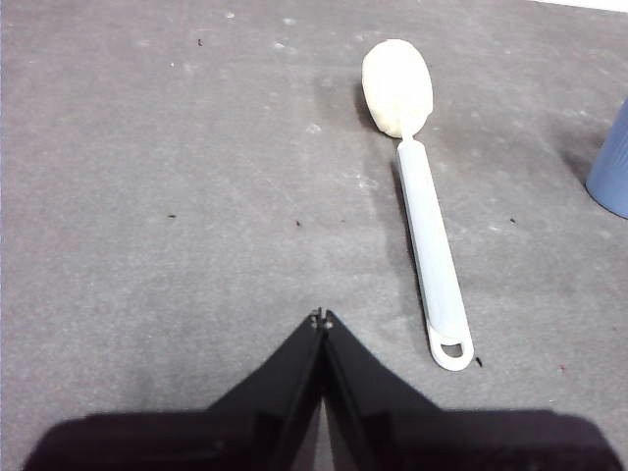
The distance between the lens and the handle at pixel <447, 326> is 21.9 cm.
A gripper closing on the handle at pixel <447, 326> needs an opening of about 1.9 cm.
